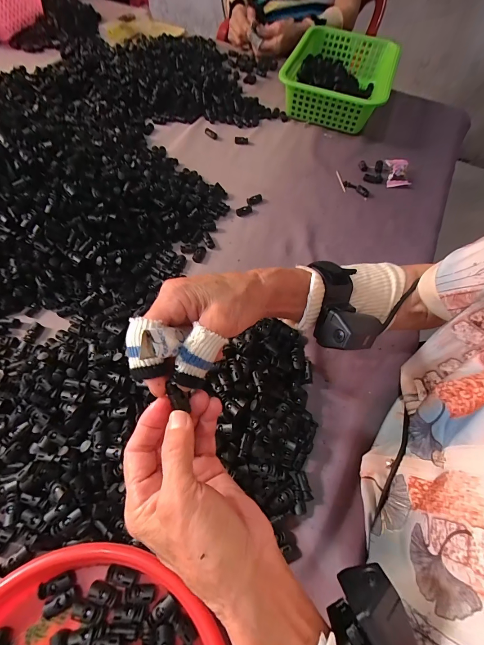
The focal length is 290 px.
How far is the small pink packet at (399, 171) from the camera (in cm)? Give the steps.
Edge pixels: (396, 159), (396, 188)
Real size ≈ 5.7 cm
Apparent size = 188 − 159 = 29 px
Distance from the camera = focal length × real size ÷ apparent size = 290 × 5.7 ÷ 29 = 57.0 cm
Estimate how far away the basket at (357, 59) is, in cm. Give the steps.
Edge pixels: (281, 66), (389, 95)
Real size ≈ 25.3 cm
Apparent size = √((389 − 281)² + (95 − 66)²) = 112 px
Distance from the camera = focal length × real size ÷ apparent size = 290 × 25.3 ÷ 112 = 65.5 cm
